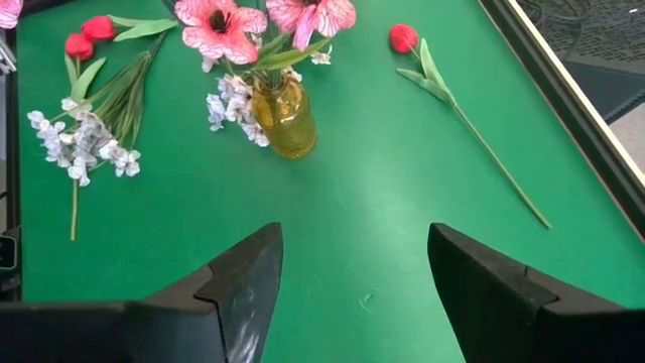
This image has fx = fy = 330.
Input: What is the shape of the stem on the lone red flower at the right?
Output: Long, thin and nearly straight
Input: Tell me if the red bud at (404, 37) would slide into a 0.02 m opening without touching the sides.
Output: No.
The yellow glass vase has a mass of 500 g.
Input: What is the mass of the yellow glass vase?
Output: 500 g
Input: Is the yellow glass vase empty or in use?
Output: The vase is in use, with flowers standing in it.
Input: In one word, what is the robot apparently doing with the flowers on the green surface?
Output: Arranging
